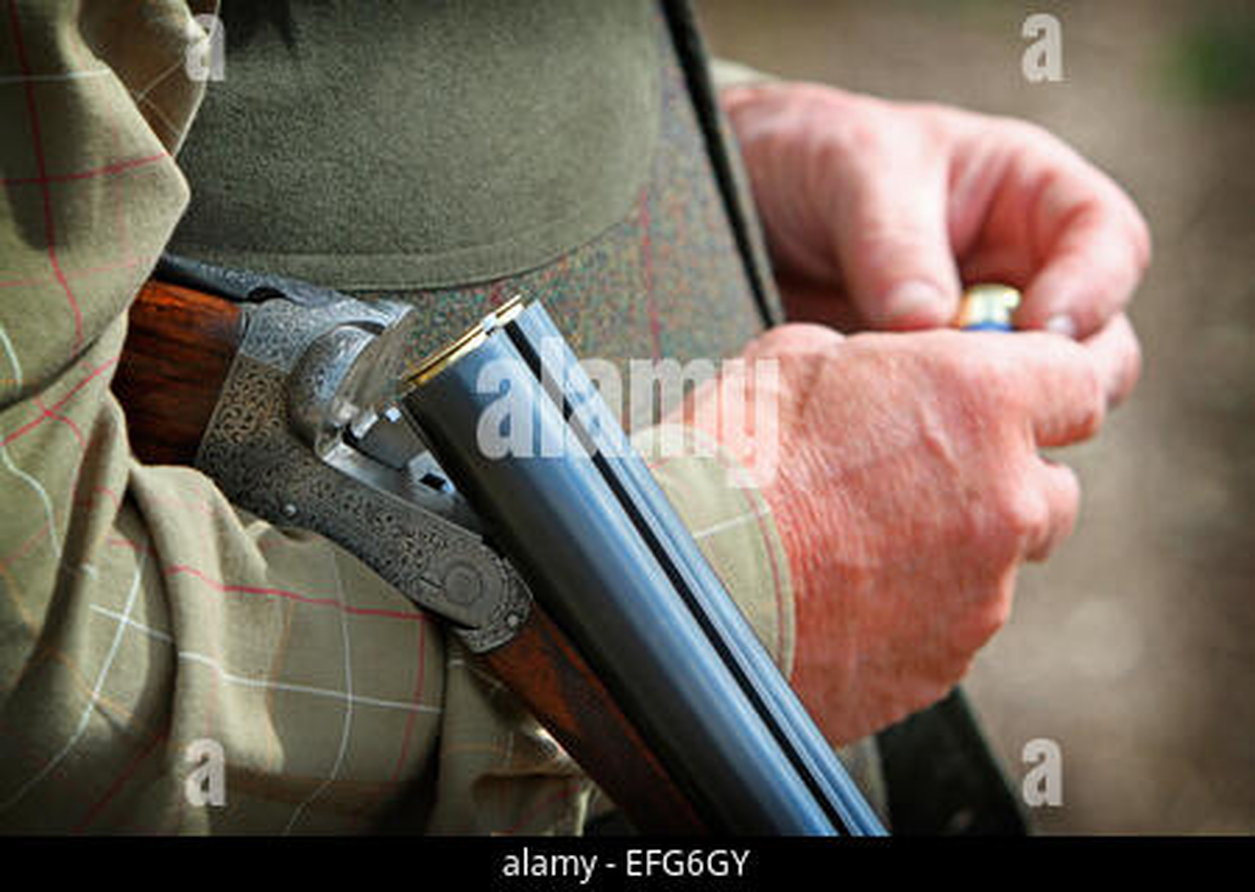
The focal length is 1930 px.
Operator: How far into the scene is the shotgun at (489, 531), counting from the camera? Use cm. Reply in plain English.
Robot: About 63.1 centimetres.
